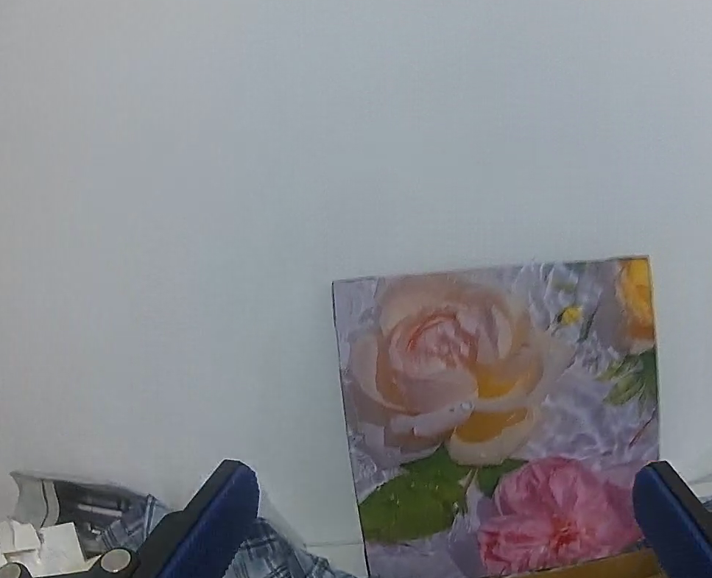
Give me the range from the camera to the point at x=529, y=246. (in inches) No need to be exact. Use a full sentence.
The range from the camera to the point at x=529, y=246 is 16 in.
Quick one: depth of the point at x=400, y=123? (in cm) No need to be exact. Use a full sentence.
From where the picture was taken, the point at x=400, y=123 is about 40 cm away.
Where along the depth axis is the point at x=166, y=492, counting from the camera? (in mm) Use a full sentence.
The camera is separated from the point at x=166, y=492 by 472 mm.
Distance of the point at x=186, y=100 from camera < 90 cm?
Yes.
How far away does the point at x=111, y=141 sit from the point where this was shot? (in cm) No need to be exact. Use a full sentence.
The estimated depth of the point at x=111, y=141 from the camera is 43 cm.
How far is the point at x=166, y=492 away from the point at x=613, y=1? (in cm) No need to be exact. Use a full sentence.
Taking depth into account, the point at x=166, y=492 and the point at x=613, y=1 are 75 cm apart.
